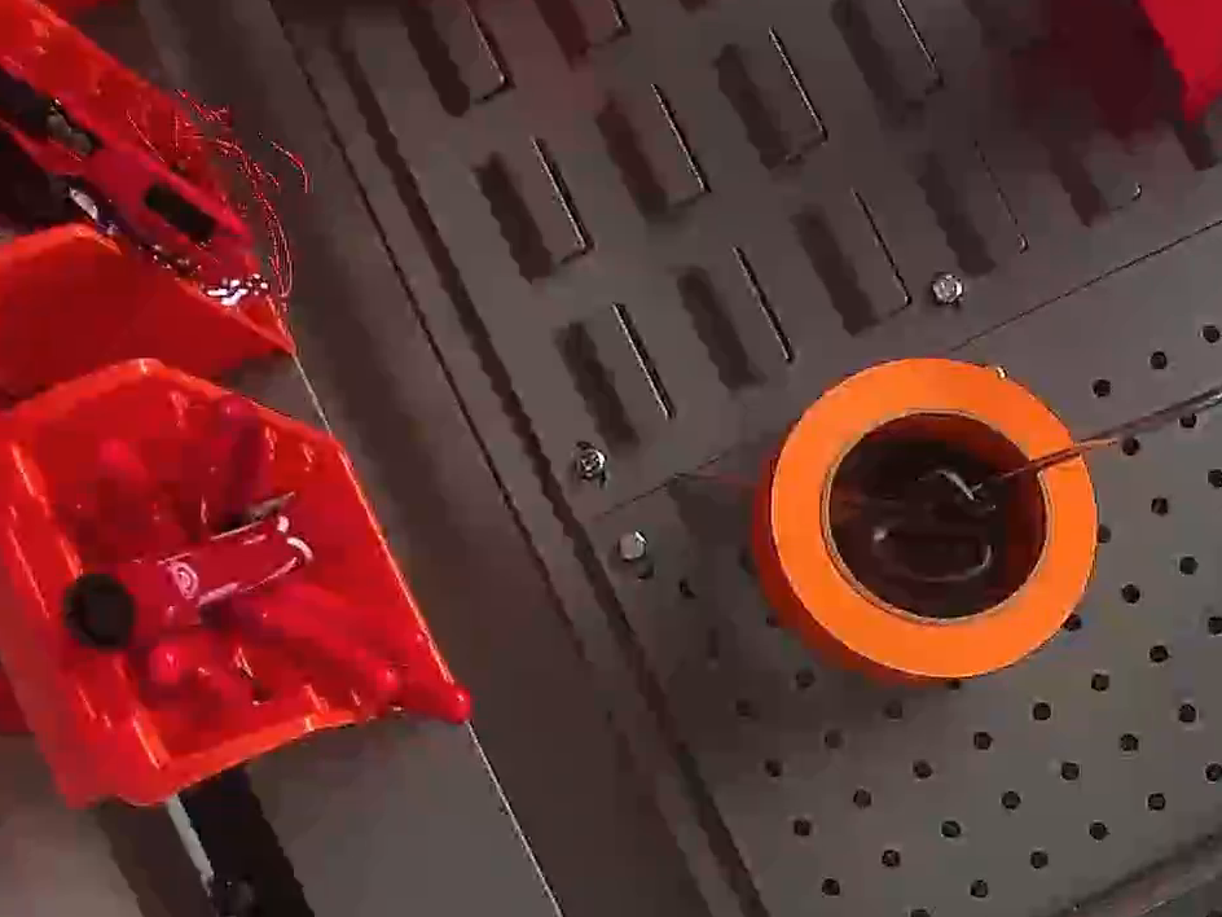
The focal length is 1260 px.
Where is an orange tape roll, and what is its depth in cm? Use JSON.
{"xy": [919, 591], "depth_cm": 44.0}
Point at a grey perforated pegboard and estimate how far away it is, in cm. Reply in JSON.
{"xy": [689, 153], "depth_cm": 48.0}
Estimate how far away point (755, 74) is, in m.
0.482
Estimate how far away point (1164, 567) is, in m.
0.479
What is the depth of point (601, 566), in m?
0.482
